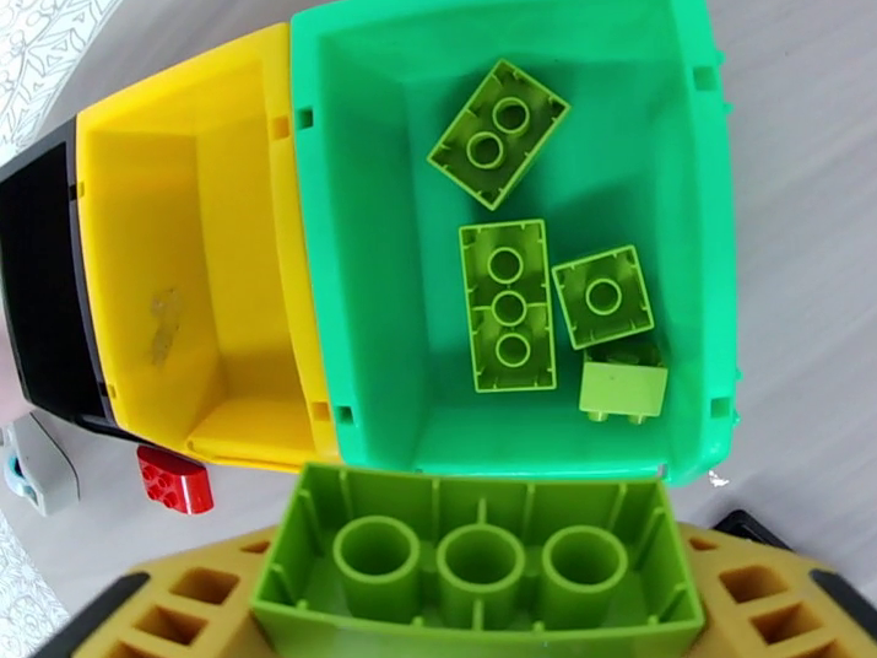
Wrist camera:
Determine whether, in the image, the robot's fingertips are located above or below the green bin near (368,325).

below

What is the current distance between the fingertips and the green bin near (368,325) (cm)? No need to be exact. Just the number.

9

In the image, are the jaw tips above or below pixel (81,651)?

above

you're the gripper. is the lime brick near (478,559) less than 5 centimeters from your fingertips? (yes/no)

yes

